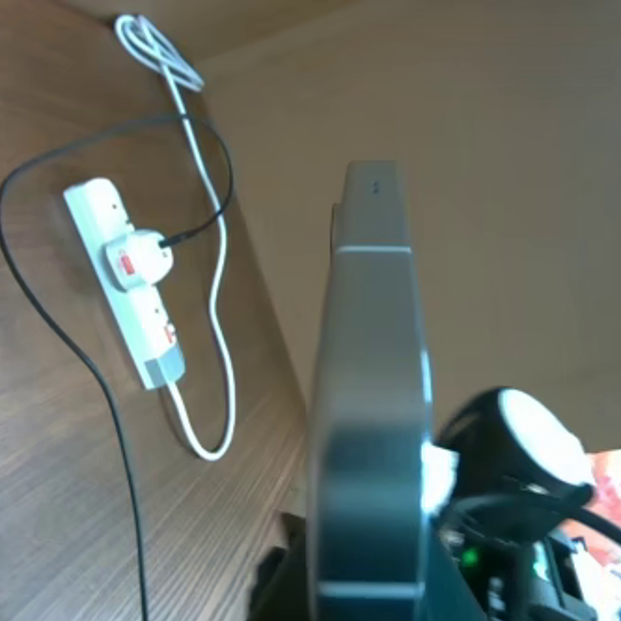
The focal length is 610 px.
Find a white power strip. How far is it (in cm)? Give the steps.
Position in the image: (94, 198)
Opposite edges: (98, 178), (180, 376)
Span in the image = sqrt((180 - 98)**2 + (376 - 178)**2) = 214 px
Actual span ~ 20.4 cm
Depth = focal length * actual span / span in the image = 610 * 20.4 / 214 = 58.1 cm
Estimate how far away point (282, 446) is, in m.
0.89
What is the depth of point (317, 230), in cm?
95.8
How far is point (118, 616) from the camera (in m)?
0.47
